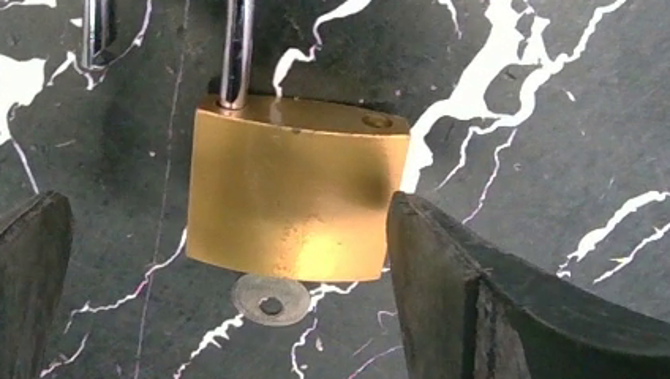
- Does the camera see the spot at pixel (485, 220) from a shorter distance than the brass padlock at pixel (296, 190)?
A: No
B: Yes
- A
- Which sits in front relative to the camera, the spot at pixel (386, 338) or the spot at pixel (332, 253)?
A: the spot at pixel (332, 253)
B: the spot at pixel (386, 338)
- A
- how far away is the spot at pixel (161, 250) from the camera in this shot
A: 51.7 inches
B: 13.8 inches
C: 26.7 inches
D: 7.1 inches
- D
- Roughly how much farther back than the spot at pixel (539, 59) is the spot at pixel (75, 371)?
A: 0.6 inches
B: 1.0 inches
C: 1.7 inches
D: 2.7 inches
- C
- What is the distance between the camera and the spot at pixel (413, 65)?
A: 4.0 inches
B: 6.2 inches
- B
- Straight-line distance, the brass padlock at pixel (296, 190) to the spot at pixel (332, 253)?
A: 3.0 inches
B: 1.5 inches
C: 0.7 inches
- C
